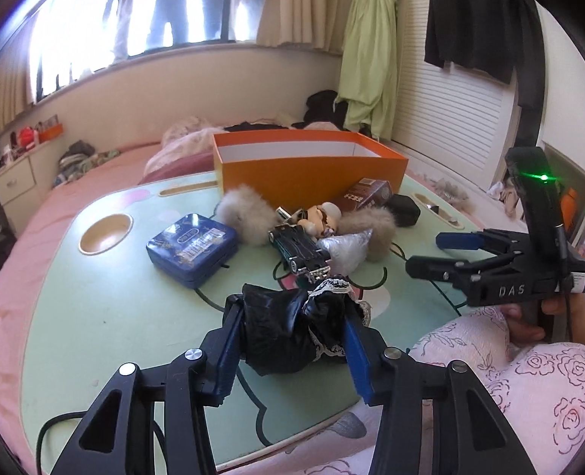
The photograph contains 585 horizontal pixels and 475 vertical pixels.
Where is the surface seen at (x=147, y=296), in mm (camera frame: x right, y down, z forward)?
(-115, 45, 156)

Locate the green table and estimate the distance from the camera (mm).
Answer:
(115, 325), 130 mm

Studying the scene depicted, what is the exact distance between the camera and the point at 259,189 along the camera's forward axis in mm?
226

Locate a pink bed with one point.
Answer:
(13, 264)

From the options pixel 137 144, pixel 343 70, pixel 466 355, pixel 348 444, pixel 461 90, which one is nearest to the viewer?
pixel 348 444

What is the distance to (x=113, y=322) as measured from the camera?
13.1 centimetres

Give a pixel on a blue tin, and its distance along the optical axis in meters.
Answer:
[192,252], 0.167 meters

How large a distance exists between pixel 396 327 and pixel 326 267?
6.9 centimetres

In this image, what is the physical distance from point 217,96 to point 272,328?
140.3 centimetres

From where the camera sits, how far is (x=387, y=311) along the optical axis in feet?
0.528

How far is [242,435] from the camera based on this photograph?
0.089 m

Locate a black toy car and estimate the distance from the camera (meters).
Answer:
(300, 249), 0.172 meters

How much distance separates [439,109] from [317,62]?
2.800ft

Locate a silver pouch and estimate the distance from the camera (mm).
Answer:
(345, 249), 171 mm

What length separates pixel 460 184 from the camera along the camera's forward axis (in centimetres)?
76.2

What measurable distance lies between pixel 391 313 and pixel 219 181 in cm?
22.4

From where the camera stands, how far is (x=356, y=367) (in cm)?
7.8

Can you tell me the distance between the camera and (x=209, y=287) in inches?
6.63

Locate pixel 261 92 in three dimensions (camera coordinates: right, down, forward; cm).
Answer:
(-18.7, -87.4, 120.6)

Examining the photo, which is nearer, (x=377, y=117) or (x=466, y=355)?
(x=466, y=355)

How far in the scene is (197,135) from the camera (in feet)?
1.815

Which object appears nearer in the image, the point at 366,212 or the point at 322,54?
the point at 366,212

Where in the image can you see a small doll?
[319,218]
